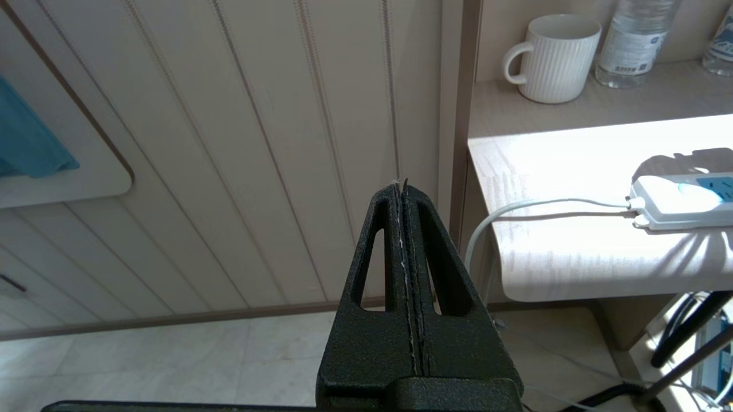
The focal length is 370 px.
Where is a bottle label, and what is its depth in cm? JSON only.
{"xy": [630, 53], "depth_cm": 49.9}
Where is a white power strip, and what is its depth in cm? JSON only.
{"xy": [680, 201], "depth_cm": 36.4}
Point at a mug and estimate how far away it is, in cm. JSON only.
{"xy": [540, 80], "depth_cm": 50.9}
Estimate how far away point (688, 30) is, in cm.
54.3
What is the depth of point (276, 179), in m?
0.767
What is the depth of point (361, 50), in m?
0.583
